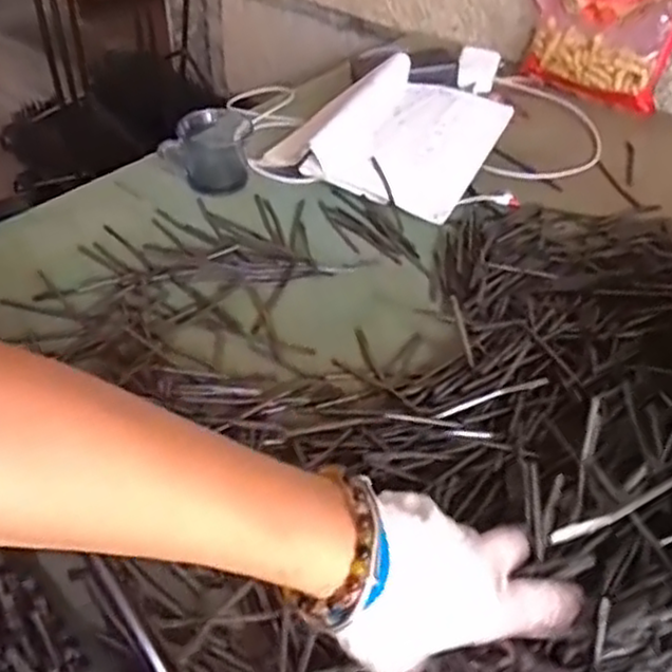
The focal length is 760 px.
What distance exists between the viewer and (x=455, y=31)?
1.141 metres

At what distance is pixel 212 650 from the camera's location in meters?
0.429

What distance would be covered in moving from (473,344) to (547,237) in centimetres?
19.3

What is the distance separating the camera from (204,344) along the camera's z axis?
623 mm

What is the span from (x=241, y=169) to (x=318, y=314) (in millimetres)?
229

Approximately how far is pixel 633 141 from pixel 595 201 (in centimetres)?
14.6

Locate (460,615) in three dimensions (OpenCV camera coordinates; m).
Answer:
(0.055, 0.124, 0.346)

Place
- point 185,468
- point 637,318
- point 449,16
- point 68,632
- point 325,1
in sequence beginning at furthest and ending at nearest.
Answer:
point 325,1, point 449,16, point 637,318, point 68,632, point 185,468

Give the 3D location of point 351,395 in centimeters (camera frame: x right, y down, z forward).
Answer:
(1.2, 4.6, 58.9)

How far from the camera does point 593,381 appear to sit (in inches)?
22.26

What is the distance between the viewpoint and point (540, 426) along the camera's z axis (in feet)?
1.779

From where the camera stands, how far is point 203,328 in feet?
2.080

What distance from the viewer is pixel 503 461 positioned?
0.507 m

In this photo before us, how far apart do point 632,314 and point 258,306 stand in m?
0.313

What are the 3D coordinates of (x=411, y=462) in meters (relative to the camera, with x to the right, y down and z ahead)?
(0.050, 0.084, 0.514)

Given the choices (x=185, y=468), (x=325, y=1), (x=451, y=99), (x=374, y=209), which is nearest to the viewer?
(x=185, y=468)

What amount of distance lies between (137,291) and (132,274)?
0.82 inches

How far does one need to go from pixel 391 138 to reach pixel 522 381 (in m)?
0.363

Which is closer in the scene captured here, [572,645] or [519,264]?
[572,645]

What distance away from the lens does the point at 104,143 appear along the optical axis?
151.8 centimetres

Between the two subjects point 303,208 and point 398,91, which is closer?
point 303,208

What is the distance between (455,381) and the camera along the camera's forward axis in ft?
1.916

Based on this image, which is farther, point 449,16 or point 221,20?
point 221,20
